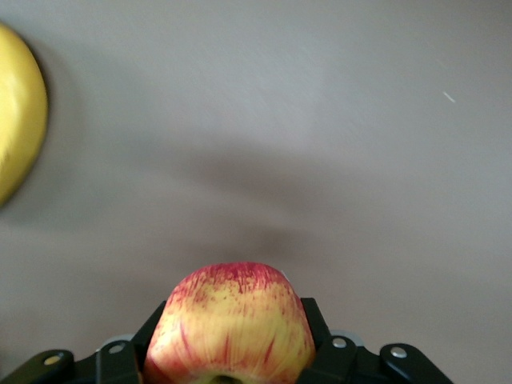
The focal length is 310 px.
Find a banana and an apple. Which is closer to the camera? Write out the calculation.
Banana: at (24, 100), depth ≈ 25.0 cm
Apple: at (234, 327), depth ≈ 10.4 cm
Comparison: 10.4 < 25.0
Closer: apple
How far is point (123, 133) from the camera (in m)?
0.278
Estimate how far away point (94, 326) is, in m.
0.329
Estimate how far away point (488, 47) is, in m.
0.251
